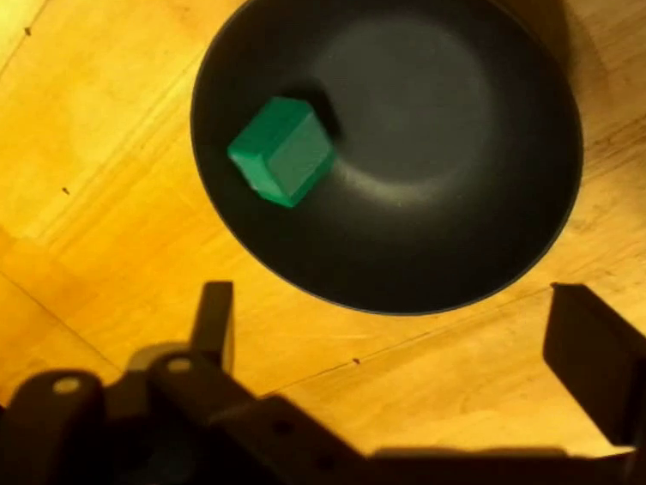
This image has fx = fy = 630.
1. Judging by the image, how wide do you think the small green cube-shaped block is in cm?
Approx. 4.9 cm
